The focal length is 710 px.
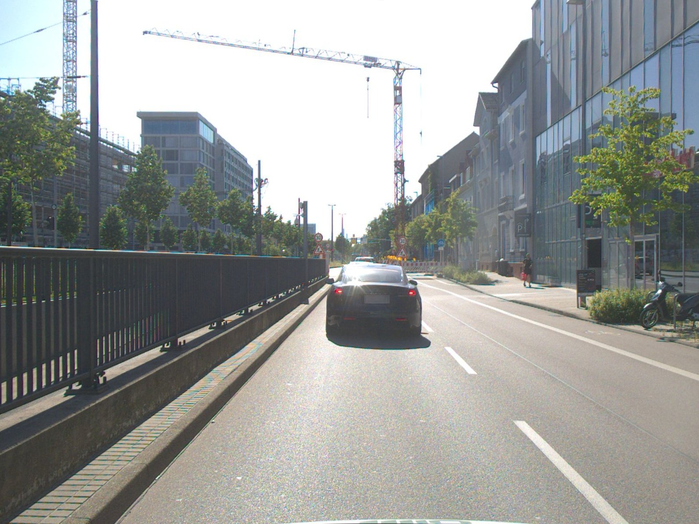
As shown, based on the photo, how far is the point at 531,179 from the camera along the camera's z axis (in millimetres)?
46559

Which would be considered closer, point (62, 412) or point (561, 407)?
point (62, 412)

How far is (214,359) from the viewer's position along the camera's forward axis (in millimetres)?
8738

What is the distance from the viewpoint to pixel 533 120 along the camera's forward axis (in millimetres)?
46338

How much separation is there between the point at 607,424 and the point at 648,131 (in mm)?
14183

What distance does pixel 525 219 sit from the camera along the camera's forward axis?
46.2m

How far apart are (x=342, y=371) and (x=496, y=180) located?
52.0 m

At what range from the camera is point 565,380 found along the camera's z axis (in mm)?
9296

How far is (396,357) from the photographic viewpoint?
11126mm

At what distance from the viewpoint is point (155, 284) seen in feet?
22.7

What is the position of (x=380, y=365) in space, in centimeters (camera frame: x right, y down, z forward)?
(46, 145, 1034)

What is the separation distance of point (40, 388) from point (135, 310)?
6.17 feet

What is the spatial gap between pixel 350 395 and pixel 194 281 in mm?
2292

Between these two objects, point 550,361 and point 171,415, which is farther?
point 550,361

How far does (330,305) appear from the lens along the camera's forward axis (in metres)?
24.2

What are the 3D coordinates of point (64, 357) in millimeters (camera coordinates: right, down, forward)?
(-1889, 605, 4765)

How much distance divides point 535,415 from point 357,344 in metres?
6.12

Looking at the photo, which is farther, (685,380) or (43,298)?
(685,380)

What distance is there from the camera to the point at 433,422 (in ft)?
21.8

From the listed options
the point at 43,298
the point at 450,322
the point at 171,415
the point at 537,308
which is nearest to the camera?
the point at 43,298

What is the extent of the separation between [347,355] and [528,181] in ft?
124

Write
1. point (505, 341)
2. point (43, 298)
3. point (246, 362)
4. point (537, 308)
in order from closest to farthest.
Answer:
1. point (43, 298)
2. point (246, 362)
3. point (505, 341)
4. point (537, 308)

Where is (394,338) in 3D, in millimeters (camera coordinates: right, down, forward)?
(887, 1439, 13970)
